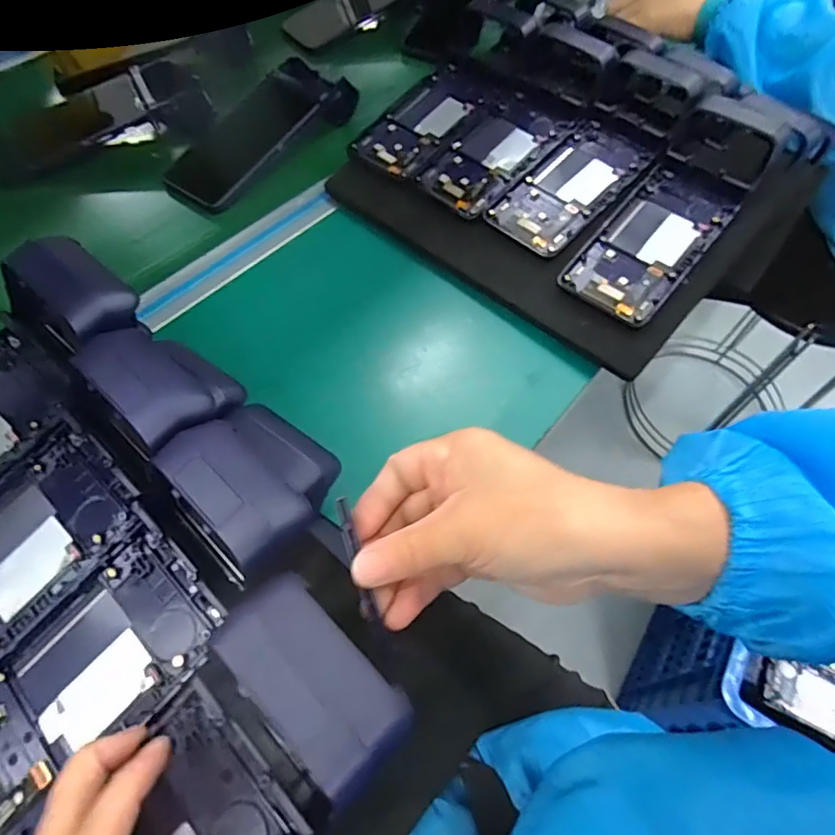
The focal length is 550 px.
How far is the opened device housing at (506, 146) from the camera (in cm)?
52.8
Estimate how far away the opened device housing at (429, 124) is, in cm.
55.3
